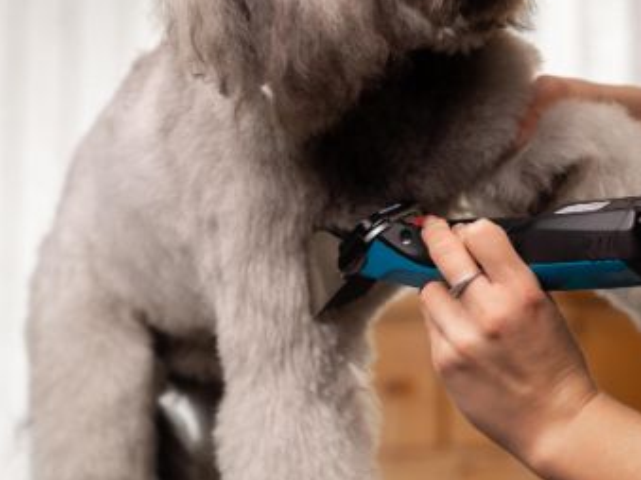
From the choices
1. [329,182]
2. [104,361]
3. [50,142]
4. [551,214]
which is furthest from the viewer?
[50,142]

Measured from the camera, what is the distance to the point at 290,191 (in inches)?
38.4

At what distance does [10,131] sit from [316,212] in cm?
155

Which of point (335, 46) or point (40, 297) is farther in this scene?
point (40, 297)

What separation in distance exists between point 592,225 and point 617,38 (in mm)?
1944

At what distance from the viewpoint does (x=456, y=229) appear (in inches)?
32.9

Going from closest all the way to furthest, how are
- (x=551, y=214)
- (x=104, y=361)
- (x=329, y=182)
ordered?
1. (x=551, y=214)
2. (x=329, y=182)
3. (x=104, y=361)

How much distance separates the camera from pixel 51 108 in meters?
2.45

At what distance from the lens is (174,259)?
1.09m

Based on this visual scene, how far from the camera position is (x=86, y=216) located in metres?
1.17

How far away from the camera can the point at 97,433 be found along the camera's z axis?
45.0 inches

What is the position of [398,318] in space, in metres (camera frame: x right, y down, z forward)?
(0.14, 0.14, 2.65)

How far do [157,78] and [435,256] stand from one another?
1.21ft

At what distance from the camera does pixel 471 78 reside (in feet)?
3.22

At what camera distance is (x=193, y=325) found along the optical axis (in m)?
1.14

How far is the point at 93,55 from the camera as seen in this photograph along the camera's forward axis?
254cm

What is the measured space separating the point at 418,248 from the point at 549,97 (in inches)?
8.3

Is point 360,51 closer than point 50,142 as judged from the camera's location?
Yes

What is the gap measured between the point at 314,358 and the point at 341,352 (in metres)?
0.03

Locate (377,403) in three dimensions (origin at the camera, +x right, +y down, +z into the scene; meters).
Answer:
(0.04, 0.11, 1.01)

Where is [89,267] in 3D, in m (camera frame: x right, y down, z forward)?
(-0.17, 0.02, 1.17)

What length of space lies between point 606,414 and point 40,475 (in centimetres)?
54

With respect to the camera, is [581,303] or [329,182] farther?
[581,303]
